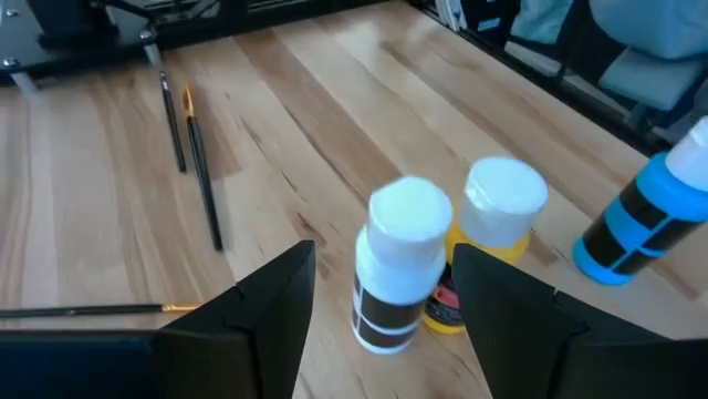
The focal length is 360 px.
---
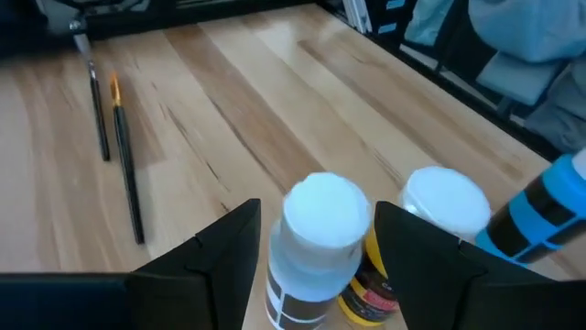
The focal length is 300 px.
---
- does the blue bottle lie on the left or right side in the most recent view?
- right
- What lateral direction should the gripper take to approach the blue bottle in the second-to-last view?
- right
